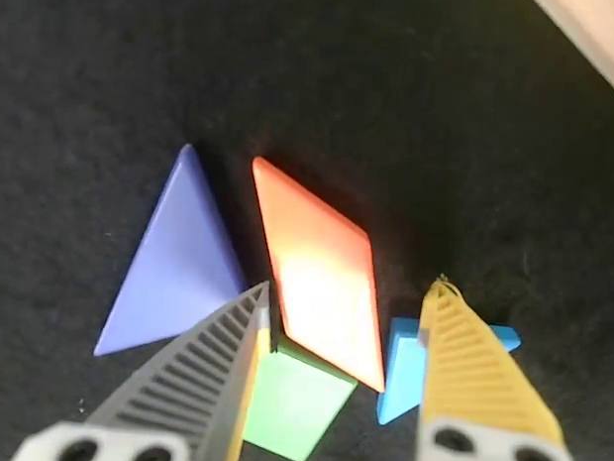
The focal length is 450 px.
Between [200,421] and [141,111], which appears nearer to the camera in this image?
[200,421]

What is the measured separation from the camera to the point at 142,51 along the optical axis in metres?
0.101

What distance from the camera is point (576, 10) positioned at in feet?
0.307

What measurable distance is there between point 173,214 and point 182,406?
4.7 centimetres

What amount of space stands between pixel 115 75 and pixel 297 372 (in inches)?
3.51

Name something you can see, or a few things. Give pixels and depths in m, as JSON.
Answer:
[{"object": "violet triangle", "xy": [181, 257], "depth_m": 0.115}, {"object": "orange parallelogram", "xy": [319, 274], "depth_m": 0.113}]

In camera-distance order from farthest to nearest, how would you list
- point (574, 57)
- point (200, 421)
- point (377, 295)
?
point (377, 295), point (574, 57), point (200, 421)

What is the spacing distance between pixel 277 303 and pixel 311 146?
44 millimetres

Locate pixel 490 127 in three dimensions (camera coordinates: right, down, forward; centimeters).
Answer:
(4.3, -2.4, 10.6)

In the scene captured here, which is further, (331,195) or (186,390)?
(331,195)

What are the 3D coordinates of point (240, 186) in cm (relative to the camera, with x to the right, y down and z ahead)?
(-1.7, -1.1, 11.3)

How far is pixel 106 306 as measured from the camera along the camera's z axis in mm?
127

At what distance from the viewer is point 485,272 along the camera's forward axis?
0.120 m

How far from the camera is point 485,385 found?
8.9cm

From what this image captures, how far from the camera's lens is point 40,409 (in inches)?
5.63

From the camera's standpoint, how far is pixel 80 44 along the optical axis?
3.96 inches

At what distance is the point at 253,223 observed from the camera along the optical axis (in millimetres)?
117

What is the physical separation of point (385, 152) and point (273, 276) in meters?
0.042
